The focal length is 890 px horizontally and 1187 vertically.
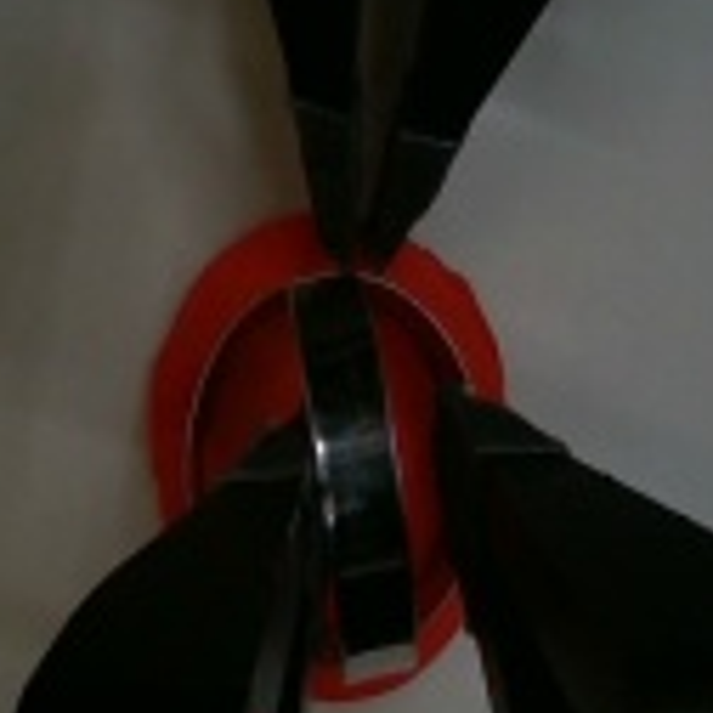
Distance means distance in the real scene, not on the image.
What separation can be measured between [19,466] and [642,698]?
0.450ft

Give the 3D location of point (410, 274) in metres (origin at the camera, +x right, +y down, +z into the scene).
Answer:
(0.010, -0.012, 0.174)

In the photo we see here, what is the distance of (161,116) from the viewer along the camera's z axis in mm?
181

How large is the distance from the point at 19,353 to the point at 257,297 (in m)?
0.050

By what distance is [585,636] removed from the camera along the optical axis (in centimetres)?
8.2

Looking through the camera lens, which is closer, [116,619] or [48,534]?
[116,619]

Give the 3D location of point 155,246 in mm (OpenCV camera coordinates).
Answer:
(-41, -17, 180)

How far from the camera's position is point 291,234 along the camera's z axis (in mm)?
175

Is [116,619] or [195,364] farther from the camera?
[195,364]

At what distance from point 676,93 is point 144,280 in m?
0.117

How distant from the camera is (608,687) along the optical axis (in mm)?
77

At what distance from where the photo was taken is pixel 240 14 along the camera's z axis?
0.602ft

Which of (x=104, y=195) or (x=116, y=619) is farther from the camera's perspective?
(x=104, y=195)

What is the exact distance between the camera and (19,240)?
0.177m

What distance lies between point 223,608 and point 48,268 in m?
0.109

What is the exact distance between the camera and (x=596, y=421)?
186 mm

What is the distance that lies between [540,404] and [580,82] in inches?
2.06

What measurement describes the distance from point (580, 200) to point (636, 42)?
0.096 feet

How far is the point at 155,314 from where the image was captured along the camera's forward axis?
0.179 m

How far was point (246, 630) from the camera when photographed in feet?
0.267

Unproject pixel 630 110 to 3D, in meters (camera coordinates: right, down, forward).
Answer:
(0.059, -0.040, 0.190)
